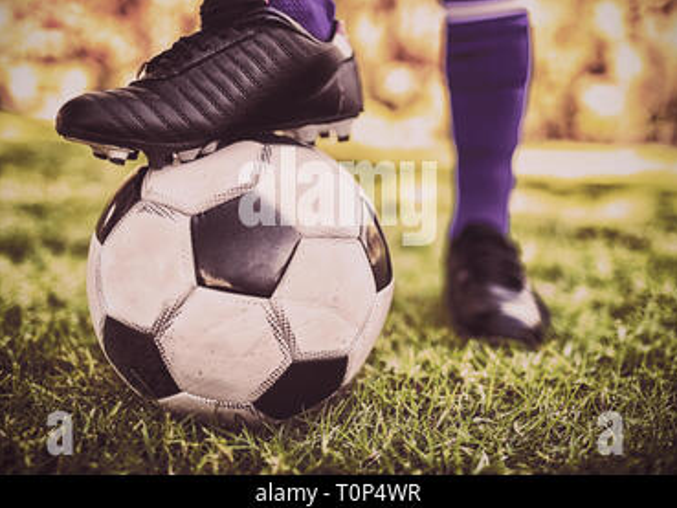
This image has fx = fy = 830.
the soccer ball width across (cm):
21.9
the black soccer cleat at (222, 87) aperture needed (cm):
11.0
dist the black soccer cleat at (222, 87) to the purple soccer sock at (485, 92) (cm):
33.1
the soccer ball camera distance (cm):
59.4
nearer of the black soccer cleat at (222, 87) and the purple soccer sock at (485, 92):
black soccer cleat
